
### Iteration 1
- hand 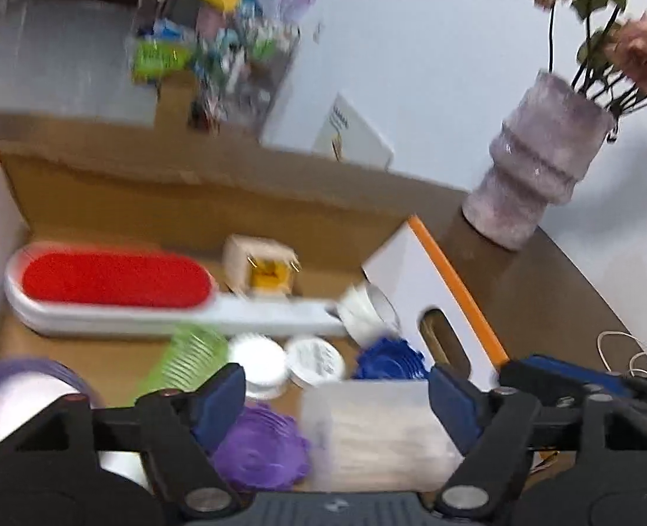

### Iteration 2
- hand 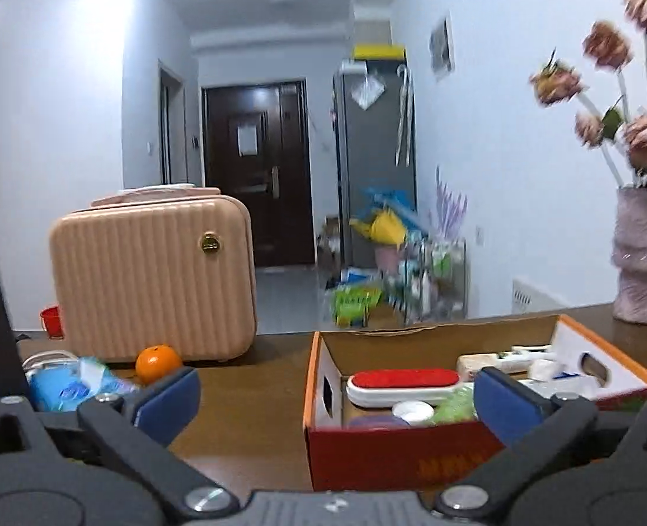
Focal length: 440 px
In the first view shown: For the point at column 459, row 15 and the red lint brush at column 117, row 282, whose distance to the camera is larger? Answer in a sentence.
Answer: When the point at column 459, row 15 and the red lint brush at column 117, row 282 are compared by camera distance, the farther is the point at column 459, row 15.
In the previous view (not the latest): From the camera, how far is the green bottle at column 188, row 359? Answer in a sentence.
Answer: The depth of the green bottle at column 188, row 359 is 216 mm.
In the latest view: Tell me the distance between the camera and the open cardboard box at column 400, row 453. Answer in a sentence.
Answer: Seen from the camera, the open cardboard box at column 400, row 453 lies at a depth of 311 mm.
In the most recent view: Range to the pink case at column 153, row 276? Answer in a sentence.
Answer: The pink case at column 153, row 276 has a depth from the camera of 568 mm.
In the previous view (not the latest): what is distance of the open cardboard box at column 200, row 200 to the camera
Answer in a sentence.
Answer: The open cardboard box at column 200, row 200 lies at roughly 281 mm from the camera.
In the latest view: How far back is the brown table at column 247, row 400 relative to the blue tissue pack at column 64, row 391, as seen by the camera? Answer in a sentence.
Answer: The offset in depth of the brown table at column 247, row 400 relative to the blue tissue pack at column 64, row 391 is 111 mm.
